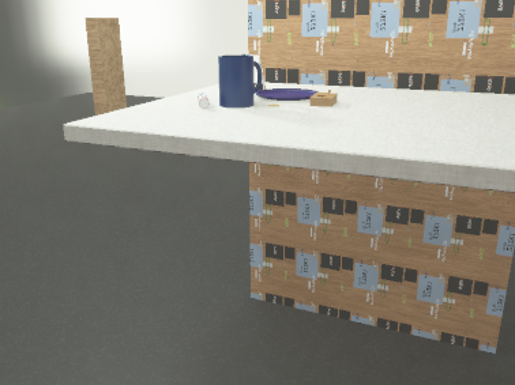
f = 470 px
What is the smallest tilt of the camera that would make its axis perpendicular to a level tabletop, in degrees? 70
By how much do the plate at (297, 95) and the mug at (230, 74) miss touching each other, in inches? 1.0
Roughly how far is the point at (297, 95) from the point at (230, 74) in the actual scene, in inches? 8.3
